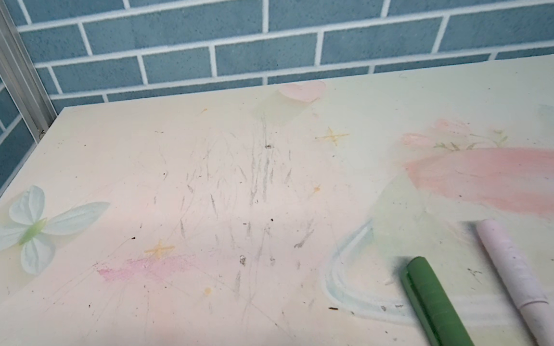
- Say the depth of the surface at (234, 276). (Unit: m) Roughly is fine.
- Approximately 0.22 metres.
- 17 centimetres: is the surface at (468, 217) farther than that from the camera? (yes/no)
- Yes.
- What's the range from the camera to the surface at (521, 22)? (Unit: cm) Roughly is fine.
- Approximately 44 centimetres.
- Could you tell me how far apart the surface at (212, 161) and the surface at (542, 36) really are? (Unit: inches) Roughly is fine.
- Approximately 15 inches.
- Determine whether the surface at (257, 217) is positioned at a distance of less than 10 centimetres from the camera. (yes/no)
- No.
